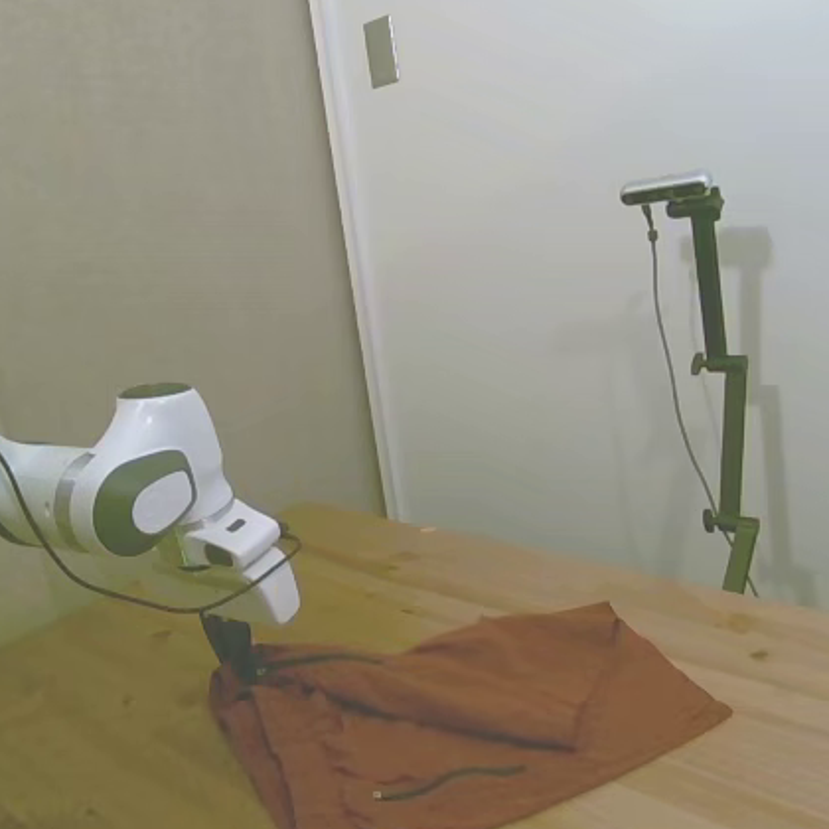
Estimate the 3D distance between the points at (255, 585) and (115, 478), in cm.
17.9
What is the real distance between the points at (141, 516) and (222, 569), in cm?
12.6
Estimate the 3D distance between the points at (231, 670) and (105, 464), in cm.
31.7
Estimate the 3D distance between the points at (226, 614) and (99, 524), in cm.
22.2
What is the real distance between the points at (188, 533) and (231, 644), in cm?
16.0
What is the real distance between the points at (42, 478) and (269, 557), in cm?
22.0
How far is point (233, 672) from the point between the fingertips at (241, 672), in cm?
1.2
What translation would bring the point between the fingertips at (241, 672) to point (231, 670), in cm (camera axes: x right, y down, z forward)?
-0.8, -0.6, -1.2
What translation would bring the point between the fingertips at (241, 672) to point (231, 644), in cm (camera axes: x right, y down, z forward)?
-0.3, -4.1, -3.3
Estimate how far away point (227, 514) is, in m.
0.780
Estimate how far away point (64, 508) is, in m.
0.661
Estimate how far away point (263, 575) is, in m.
0.758
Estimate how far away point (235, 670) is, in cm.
86.0
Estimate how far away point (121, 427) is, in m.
0.699
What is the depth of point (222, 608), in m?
0.811
